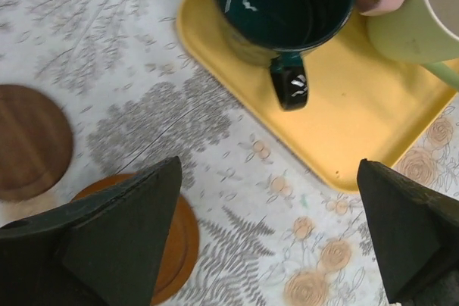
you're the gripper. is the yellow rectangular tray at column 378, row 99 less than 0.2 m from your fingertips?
yes

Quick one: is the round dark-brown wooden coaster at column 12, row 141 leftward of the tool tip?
yes

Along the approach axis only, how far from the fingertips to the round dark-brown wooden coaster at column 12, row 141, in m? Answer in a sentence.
Ignoring sideways offset, the round dark-brown wooden coaster at column 12, row 141 is ahead of the fingertips along the gripper's axis by 0.068 m.

